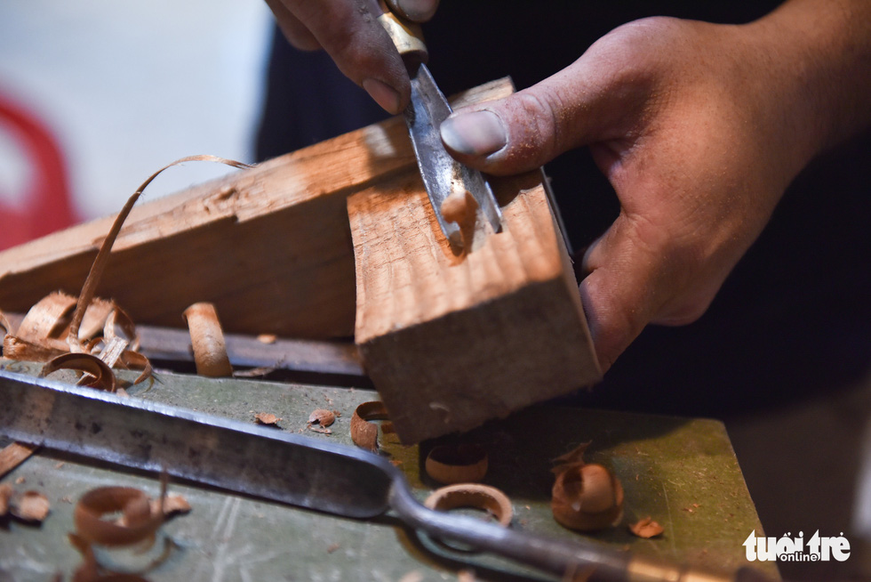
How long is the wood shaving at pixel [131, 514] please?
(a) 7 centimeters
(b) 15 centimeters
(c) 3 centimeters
c
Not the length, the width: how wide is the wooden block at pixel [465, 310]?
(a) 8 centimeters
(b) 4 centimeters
a
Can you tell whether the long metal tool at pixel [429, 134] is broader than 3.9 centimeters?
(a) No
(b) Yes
a
